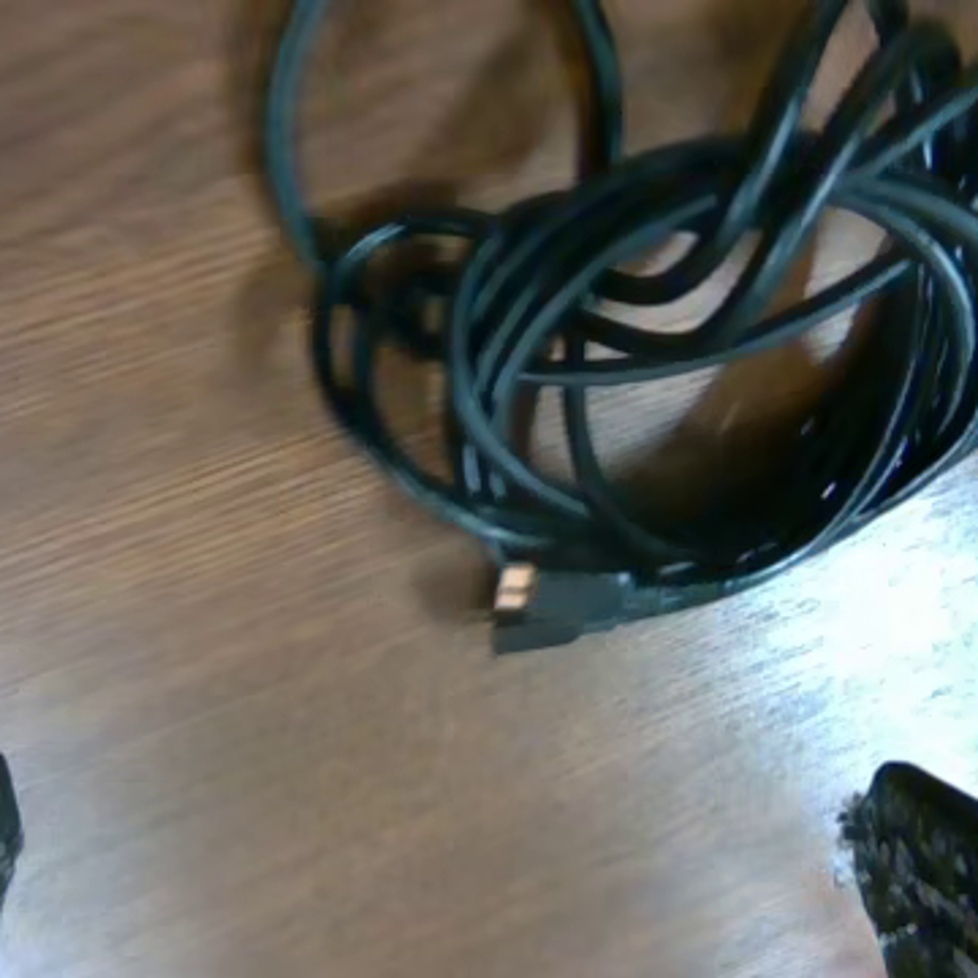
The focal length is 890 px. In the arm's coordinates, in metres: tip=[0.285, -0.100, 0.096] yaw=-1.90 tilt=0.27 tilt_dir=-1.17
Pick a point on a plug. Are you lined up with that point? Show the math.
Plug: at (536, 604)
Spot straight below the gripper: (353, 509)
Gap right in the picture ≈ 0.035 m
Gap up in the picture ≈ -0.015 m
Picture right, in the arm's axes = (cos(yaw), sin(yaw)) = (cos(-1.90), sin(-1.90)) = (-0.323, -0.946)
Picture up, in the arm's axes = (-sin(yaw), cos(yaw)) = (0.946, -0.323)
Move = gap right * picture right + gap up * picture up = 0.035 * (-0.323, -0.946) + (-0.015) * (0.946, -0.323) = (-0.025, -0.028) m
Target = tip + move = (0.285, -0.100) + (-0.025, -0.028) = (0.260, -0.128) m
Length of the move = sqrt((-0.025)^2 + (-0.028)^2) = 0.038 m
Lined up (within 0.02 m)? 0.038 >= 0.02, so no
